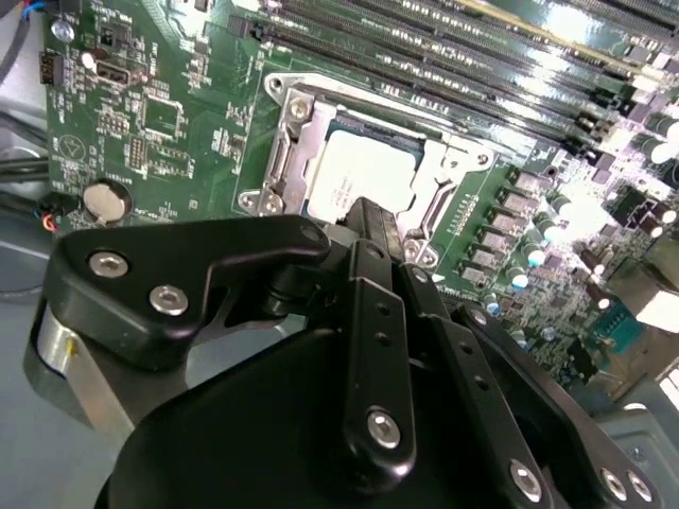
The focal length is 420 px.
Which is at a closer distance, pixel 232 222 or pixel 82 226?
pixel 232 222

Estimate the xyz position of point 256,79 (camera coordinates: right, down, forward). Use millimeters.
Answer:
(-34, -72, 176)

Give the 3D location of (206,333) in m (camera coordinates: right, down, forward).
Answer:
(-0.030, 0.019, 0.094)

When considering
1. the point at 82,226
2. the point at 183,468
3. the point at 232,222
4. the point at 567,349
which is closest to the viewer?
the point at 183,468

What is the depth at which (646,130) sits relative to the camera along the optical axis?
176 millimetres

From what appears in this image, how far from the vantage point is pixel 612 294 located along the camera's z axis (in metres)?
0.213

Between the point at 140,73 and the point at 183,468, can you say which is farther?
the point at 140,73

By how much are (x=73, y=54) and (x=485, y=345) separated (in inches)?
7.74

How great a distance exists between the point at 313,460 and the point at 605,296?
0.661 ft

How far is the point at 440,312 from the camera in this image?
0.114 meters

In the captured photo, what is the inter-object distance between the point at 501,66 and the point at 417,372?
13.2 cm

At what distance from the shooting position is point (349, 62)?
16.8 centimetres

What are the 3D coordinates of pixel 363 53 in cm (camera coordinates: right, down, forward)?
(1.0, -7.8, 16.6)

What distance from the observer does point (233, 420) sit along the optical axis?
0.064 m

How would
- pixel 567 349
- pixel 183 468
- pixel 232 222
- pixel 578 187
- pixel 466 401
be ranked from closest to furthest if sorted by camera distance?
pixel 183 468, pixel 466 401, pixel 232 222, pixel 578 187, pixel 567 349

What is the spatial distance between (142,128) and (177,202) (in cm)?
3.7

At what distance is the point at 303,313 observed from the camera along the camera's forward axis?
4.55 inches

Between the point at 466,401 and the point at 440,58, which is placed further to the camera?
the point at 440,58

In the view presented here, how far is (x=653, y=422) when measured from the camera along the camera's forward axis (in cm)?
19.3

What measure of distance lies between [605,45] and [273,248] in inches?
6.06

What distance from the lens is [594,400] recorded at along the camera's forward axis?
22.9 centimetres

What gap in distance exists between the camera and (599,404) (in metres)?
0.225

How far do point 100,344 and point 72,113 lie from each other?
162 mm
